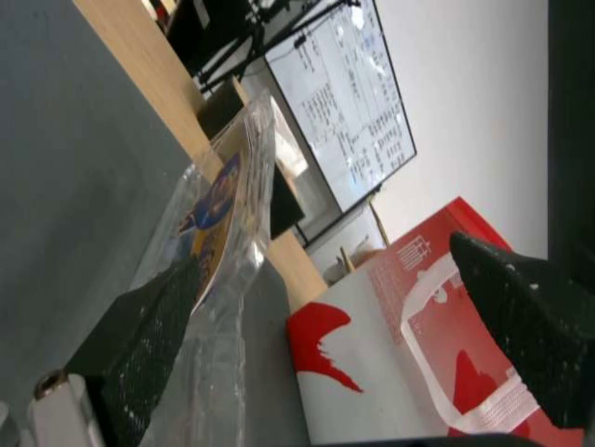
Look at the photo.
real distance the spot at pixel (536, 127) to the spot at pixel (572, 180) (feet) = 2.5
real distance the spot at pixel (88, 107) to the spot at pixel (355, 39) (feet) = 8.2
real distance the spot at pixel (424, 181) to the spot at pixel (572, 239) (feet) = 6.9
the spot at pixel (572, 180) camera distance (feet) = 10.9
distance from camera to the spot at pixel (424, 181) (feet) = 10.4
camera-to-spot at pixel (536, 127) distance (feet) = 10.1
depth to the spot at pixel (170, 136) (feet) = 1.3
depth of the spot at pixel (88, 107) (feet) = 0.9
